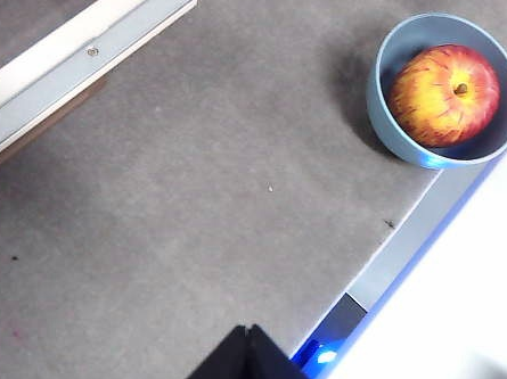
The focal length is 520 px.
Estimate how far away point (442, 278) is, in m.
0.404
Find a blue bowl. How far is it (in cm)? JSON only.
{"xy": [424, 31], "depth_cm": 39.8}
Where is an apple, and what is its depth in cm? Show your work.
Location: (444, 93)
Edge pixels: (407, 134), (484, 57)
Span in the image = sqrt((484 - 407)^2 + (134 - 57)^2) = 109 px
True span ≈ 7.8 cm
Depth = focal length * true span / span in the image = 520 * 7.8 / 109 = 37.2 cm
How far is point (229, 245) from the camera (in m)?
0.374
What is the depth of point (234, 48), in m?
0.409
